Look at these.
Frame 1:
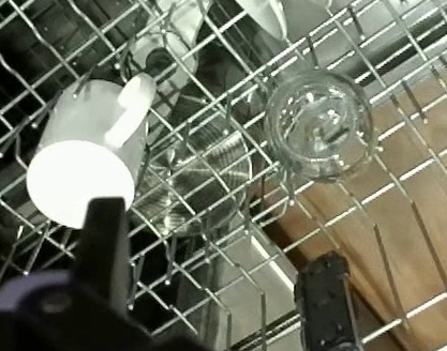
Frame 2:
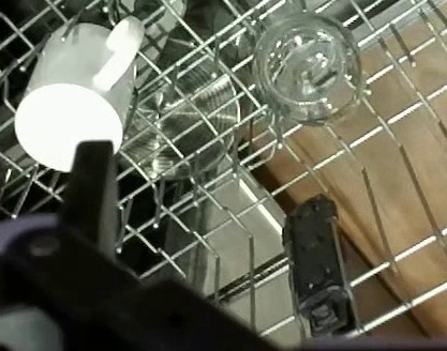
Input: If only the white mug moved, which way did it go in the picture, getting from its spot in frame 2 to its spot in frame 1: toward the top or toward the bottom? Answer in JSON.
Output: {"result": "toward the bottom"}
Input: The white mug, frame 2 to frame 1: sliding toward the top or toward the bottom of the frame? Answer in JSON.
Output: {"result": "toward the bottom"}
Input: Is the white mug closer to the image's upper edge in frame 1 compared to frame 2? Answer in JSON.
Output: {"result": "no"}
